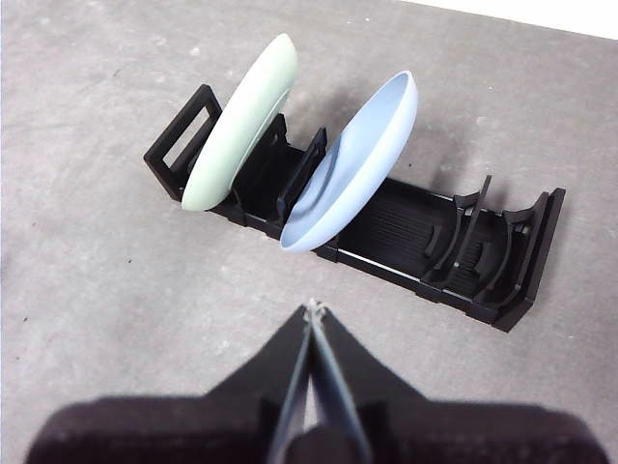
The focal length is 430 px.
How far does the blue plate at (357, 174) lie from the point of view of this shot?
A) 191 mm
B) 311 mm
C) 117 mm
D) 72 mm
B
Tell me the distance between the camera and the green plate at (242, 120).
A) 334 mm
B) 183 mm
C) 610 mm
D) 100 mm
A
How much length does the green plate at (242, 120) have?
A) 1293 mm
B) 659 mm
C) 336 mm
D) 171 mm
D
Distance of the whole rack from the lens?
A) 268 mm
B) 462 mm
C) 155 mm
B
